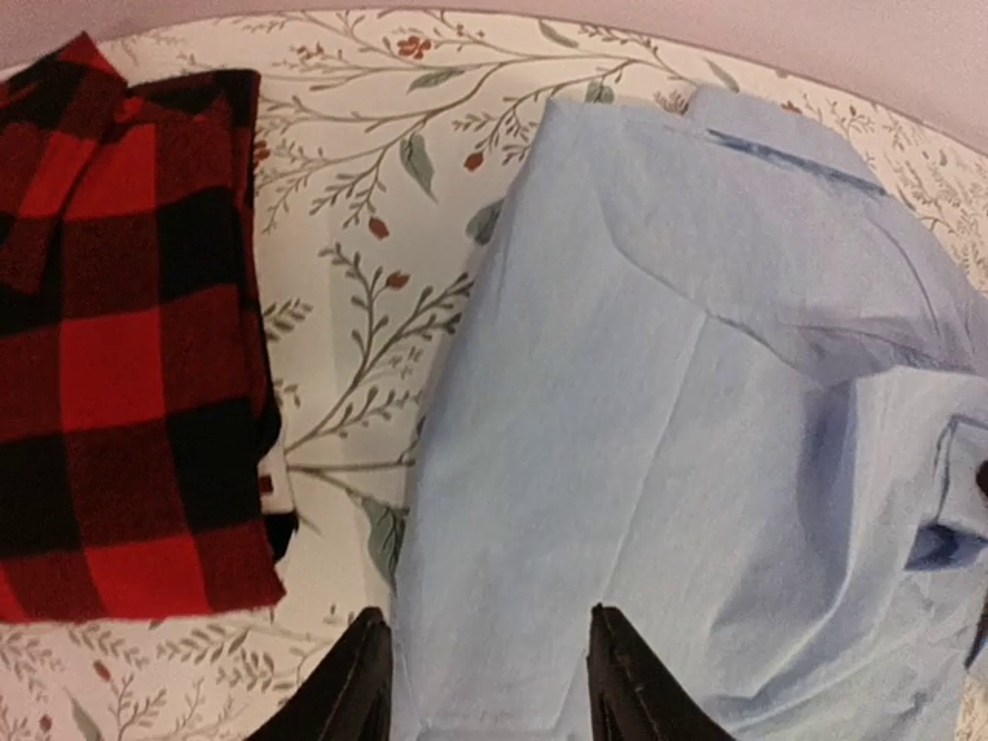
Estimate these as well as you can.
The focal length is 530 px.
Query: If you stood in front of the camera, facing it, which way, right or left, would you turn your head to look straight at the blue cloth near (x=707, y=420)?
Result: left
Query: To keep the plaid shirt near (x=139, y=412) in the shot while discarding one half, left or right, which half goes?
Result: right
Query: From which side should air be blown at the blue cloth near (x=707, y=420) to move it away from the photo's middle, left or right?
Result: left
